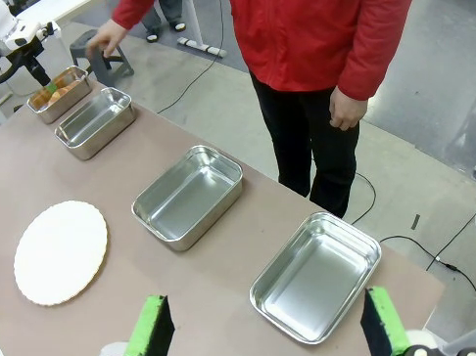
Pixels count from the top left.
physical length of the container at (185, 200) (mm): 190
